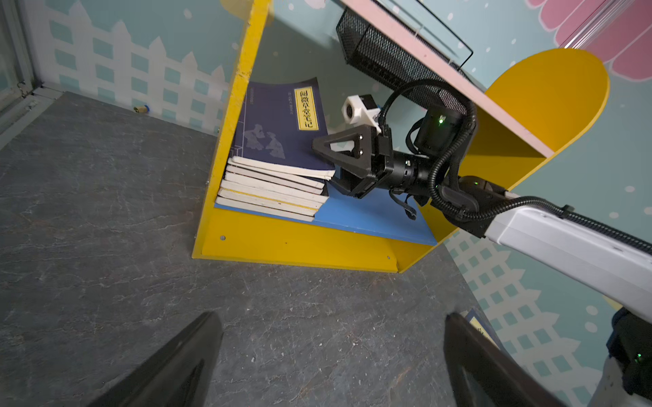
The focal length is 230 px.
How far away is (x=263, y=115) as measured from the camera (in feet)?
1.10

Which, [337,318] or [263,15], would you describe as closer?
[263,15]

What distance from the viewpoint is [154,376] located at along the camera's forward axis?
62 mm

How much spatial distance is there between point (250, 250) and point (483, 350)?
16.42 inches

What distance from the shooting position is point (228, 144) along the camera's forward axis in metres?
0.26

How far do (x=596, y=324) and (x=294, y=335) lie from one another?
0.72 meters

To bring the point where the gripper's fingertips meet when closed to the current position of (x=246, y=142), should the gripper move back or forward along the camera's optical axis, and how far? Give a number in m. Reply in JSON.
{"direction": "forward", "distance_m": 0.192}

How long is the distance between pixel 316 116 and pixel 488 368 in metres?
0.34

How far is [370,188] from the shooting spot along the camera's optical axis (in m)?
0.33

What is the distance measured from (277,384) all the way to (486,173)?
528 millimetres

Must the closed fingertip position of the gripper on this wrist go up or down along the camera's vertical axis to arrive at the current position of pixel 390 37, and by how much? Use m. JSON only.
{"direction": "up", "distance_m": 0.189}

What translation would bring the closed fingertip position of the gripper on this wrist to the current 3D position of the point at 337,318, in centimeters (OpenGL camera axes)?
(1.5, -17.5, -35.5)

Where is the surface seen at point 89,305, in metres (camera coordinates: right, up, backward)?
(-0.306, -0.129, -0.289)

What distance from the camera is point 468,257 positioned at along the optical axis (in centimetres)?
82.5

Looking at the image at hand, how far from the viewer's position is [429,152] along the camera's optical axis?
1.032ft

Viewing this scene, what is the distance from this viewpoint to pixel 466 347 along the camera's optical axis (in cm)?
7.8

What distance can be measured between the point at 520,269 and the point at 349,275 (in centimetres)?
55.5

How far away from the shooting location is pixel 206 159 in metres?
0.54

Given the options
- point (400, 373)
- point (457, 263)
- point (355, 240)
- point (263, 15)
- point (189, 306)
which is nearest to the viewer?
point (263, 15)

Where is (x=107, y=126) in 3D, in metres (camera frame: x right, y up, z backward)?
(-0.453, 0.134, -0.462)

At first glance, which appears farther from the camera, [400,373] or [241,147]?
[400,373]

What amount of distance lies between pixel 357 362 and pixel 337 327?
0.06m

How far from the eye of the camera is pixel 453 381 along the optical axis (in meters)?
0.09

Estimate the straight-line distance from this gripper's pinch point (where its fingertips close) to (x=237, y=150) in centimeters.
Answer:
23.6

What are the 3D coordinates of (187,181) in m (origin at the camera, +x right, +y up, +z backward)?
(-0.299, 0.029, -0.474)

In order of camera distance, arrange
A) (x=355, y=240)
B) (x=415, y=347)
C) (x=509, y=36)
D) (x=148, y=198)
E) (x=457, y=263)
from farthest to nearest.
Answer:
1. (x=457, y=263)
2. (x=509, y=36)
3. (x=355, y=240)
4. (x=415, y=347)
5. (x=148, y=198)

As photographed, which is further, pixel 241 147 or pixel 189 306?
pixel 189 306
